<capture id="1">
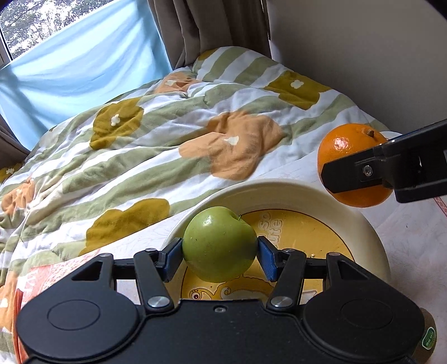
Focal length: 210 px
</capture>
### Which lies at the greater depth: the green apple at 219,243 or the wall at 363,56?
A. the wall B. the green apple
A

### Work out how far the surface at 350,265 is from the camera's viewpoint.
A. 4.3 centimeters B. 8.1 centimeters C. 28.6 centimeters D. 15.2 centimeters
B

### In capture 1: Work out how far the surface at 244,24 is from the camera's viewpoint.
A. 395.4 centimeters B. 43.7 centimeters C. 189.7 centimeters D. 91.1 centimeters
D

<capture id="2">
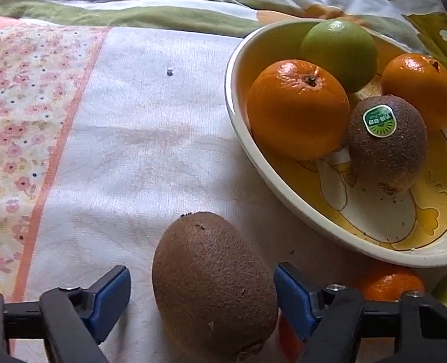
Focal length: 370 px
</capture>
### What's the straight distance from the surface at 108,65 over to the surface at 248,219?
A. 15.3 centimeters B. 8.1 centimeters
A

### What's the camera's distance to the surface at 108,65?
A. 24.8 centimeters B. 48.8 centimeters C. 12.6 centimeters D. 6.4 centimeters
A

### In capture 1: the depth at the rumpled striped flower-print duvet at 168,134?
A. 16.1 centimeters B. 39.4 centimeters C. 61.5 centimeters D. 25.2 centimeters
C

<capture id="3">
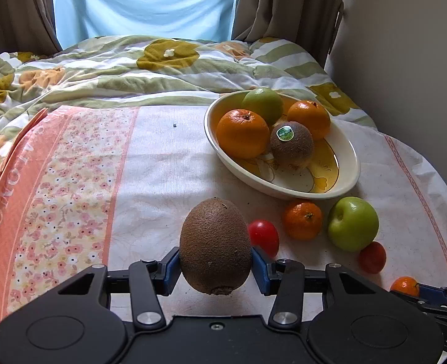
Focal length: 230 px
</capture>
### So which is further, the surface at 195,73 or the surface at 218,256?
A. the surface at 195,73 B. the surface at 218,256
A

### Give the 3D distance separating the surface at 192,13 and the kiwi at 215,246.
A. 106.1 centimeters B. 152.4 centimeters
B

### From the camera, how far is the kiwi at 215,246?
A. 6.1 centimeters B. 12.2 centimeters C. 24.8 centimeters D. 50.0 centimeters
B

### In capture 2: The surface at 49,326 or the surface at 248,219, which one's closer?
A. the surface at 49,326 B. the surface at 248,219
A

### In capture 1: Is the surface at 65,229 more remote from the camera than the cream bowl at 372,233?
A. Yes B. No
A

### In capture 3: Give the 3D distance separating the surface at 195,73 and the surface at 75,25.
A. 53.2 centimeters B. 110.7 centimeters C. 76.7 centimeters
B

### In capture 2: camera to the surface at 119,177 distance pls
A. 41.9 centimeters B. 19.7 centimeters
B

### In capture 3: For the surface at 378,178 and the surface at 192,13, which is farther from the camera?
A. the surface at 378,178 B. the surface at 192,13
B

